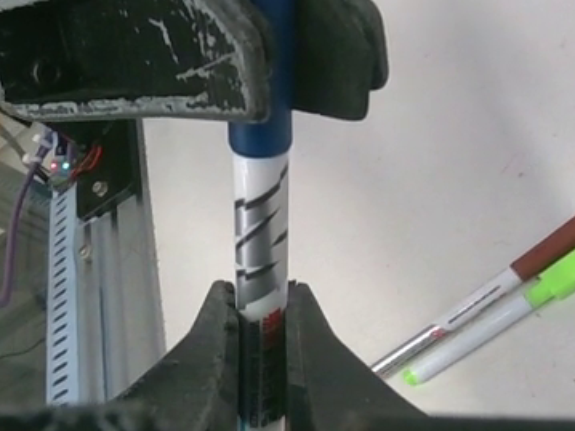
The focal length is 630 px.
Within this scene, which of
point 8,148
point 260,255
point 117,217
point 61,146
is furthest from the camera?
point 8,148

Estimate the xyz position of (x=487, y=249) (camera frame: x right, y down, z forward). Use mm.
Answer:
(104, 18, 326)

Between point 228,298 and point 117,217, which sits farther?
point 117,217

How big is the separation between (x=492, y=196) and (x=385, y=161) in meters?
0.074

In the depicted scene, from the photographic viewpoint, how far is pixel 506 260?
12.51 inches

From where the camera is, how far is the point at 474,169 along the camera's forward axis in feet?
1.145

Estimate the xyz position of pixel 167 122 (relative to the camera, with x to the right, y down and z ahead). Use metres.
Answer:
(-0.102, -0.079, 0.528)

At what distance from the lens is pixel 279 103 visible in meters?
0.099

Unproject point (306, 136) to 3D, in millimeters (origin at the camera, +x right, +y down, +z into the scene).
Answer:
(13, -54, 430)

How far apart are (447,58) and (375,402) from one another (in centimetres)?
34.4

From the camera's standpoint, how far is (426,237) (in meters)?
0.348

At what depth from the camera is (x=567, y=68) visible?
13.49 inches

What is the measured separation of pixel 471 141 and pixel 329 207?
9.5cm

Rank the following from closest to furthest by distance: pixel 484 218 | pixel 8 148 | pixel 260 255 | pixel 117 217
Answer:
pixel 260 255 → pixel 484 218 → pixel 117 217 → pixel 8 148

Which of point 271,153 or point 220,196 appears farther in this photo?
point 220,196

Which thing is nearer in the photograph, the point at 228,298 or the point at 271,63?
the point at 271,63

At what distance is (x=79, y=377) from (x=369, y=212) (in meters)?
0.255

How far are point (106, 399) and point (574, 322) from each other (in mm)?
312

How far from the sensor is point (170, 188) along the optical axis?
0.491 meters

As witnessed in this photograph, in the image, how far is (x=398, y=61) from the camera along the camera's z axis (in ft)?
1.351

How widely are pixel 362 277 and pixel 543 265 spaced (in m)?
0.101

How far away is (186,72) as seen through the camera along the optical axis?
3.80 inches

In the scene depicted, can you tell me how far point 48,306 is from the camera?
1.714 feet
